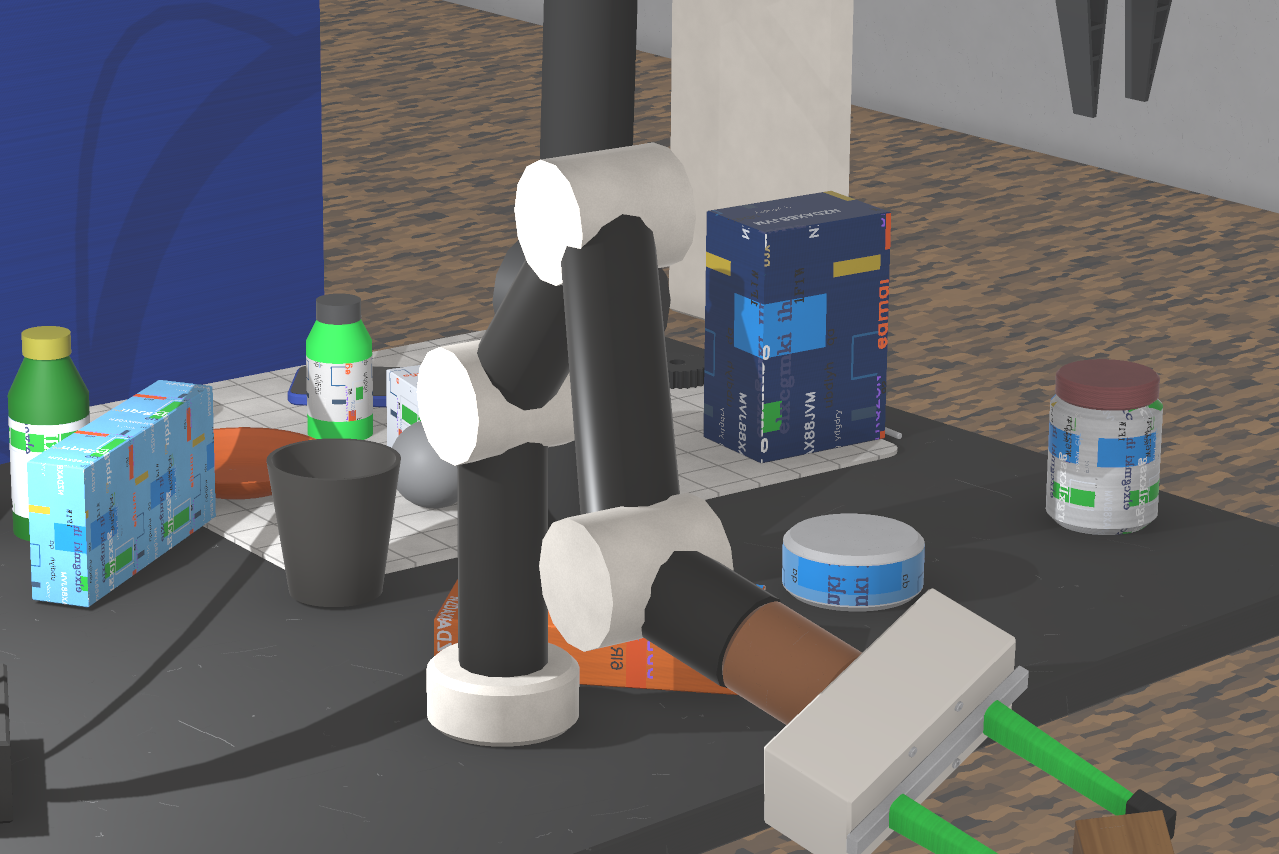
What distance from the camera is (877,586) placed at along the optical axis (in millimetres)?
2394

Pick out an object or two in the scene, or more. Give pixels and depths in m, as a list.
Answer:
- can [853,562]: 2.389 m
- jar [1104,447]: 2.512 m

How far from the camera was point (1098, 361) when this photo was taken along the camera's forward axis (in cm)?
255.8

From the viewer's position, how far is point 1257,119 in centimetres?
593.7

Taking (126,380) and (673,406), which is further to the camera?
(126,380)

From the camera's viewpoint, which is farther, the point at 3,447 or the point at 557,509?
the point at 3,447

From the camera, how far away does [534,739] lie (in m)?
2.19

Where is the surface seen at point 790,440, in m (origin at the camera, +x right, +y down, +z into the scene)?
(0.100, 0.009, 2.665)

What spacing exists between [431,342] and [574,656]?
674mm

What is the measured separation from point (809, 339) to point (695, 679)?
43.6cm

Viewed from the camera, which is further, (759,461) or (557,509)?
(759,461)

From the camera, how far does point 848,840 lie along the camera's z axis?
1801 mm

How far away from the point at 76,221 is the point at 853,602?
91.0 cm

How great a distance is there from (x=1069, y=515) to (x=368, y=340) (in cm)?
48.8

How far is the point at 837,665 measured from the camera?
6.054 feet

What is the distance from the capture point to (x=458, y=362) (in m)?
2.14

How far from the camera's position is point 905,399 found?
5.05m

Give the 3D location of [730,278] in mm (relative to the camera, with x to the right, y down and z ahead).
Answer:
(60, -97, 2650)
